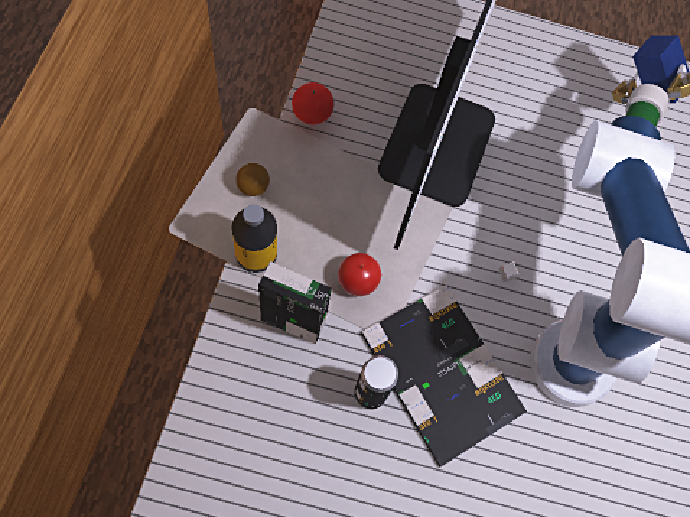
what depth is the box near (293, 302) at
Give it in m. No need to be exact. 1.2
Camera-wise, pixel (477, 301) or the can near (376, 381), which is closer? can near (376, 381)
Distance of the bottle near (254, 239) from camera < 0.7 metres? no
